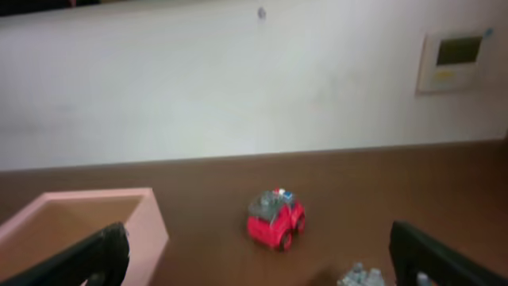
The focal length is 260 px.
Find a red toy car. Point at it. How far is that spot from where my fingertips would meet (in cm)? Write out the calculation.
Where the fingertips would meet: at (251, 236), depth ~ 9.5 cm
Red toy car: at (275, 221), depth ~ 36.3 cm
Forward = object depth - fingertip depth = 36.3 - 9.5 = 26.8 cm
Right of the fingertips ~ 3.4 cm
Down from the fingertips ~ 7.7 cm
Straight-line distance = sqrt(forward**2 + right**2 + down**2) = sqrt(26.8**2 + 3.4**2 + 7.7**2) = 28.1 cm
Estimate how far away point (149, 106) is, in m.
0.62
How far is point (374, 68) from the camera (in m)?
0.54
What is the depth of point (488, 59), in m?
0.51
